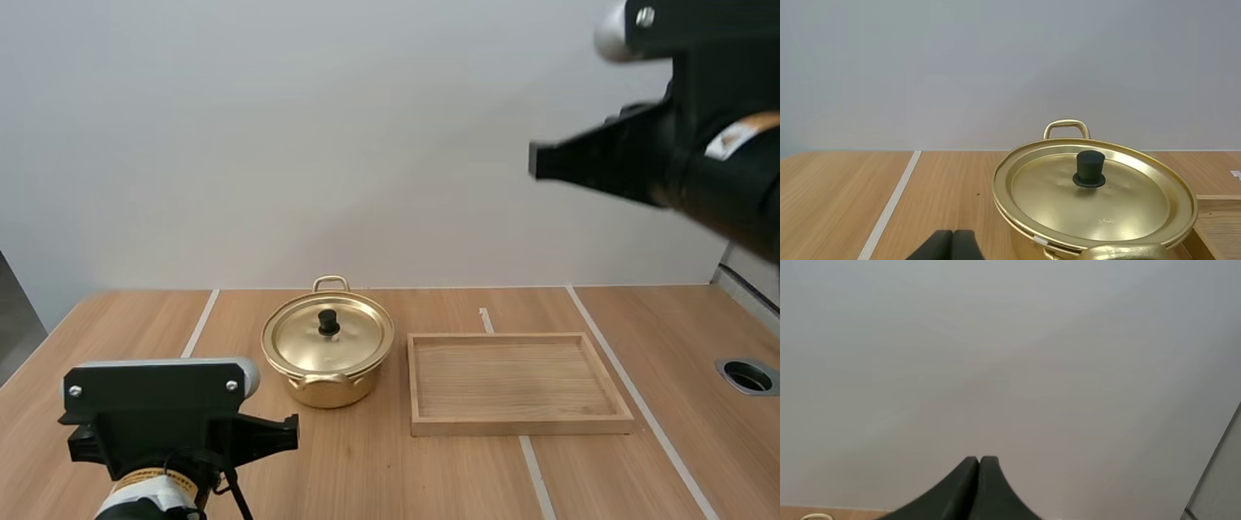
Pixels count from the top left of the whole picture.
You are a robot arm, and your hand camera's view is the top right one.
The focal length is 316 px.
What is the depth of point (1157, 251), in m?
0.201
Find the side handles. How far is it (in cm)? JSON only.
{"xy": [1117, 256], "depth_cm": 20.2}
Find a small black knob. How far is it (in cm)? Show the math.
Location: (1089, 168)
Edge pixels: (1088, 150), (1088, 187)
Span in pixels = 187 - 150 = 37 px
True span: about 3.2 cm
Depth = focal length * true span / span in pixels = 316 * 3.2 / 37 = 27.3 cm
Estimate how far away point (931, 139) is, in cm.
49.4
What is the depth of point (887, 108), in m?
0.470
